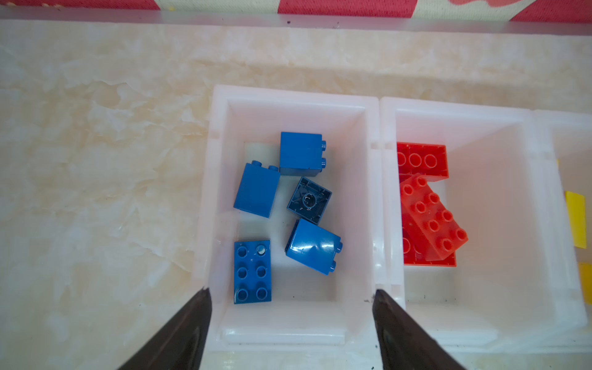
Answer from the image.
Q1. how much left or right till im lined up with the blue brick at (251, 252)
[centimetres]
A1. 3.5 to the left

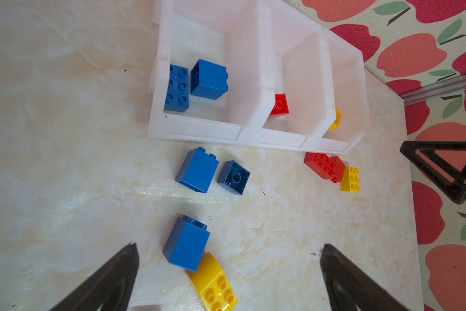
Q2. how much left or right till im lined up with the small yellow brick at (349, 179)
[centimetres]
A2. 24.0 to the right

